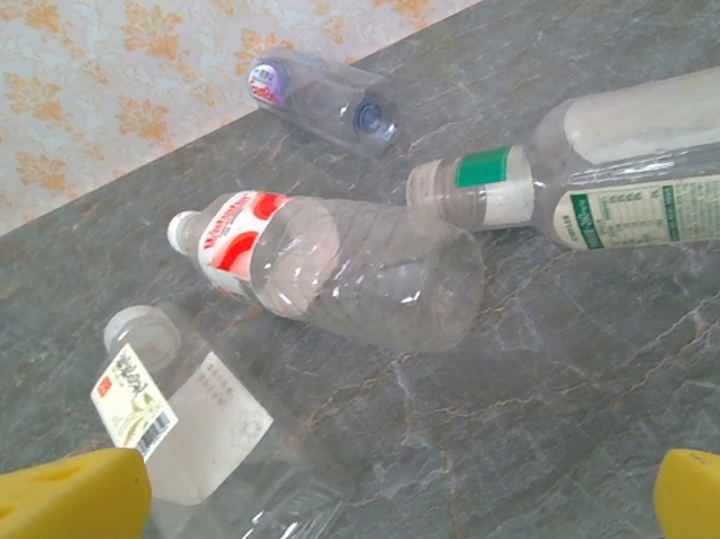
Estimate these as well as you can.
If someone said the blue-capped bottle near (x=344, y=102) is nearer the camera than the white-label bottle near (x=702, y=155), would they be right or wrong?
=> Wrong
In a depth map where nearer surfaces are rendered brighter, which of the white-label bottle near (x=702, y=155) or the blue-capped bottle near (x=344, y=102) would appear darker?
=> The blue-capped bottle
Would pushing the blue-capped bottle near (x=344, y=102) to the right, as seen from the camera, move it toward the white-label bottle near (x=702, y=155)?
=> Yes
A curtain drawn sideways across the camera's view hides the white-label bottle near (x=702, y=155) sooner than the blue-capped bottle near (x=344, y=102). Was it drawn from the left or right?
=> Right
